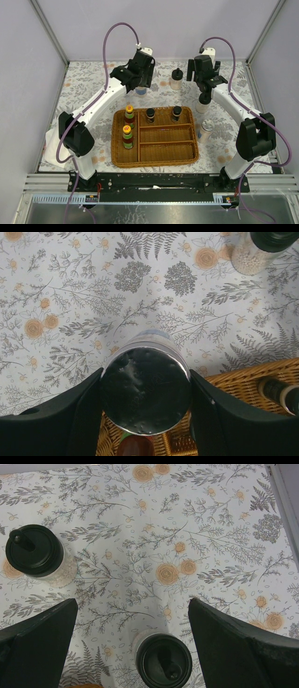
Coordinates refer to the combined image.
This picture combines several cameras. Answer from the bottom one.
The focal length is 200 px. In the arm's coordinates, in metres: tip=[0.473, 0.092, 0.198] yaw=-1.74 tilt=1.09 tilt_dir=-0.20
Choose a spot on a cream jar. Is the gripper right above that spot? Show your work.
Cream jar: pixel (163, 661)
Where the gripper would land: (127, 613)
Offset right in the image ≈ 0.038 m
Offset up in the image ≈ -0.056 m
Image right, in the arm's axes = (cos(yaw), sin(yaw)) = (cos(-1.74), sin(-1.74)) = (-0.168, -0.986)
Image up, in the arm's axes = (-sin(yaw), cos(yaw)) = (0.986, -0.168)
Move = offset right · image right + offset up · image up = 0.038 · (-0.168, -0.986) + (-0.056) · (0.986, -0.168) = (-0.062, -0.028) m
Goal = tip + move = (0.473, 0.092) + (-0.062, -0.028) = (0.411, 0.064) m
Distance to move = √((-0.062)² + (-0.028)²) = 0.068 m
Lined up (within 0.02 m)? 0.068 ≥ 0.02, so no
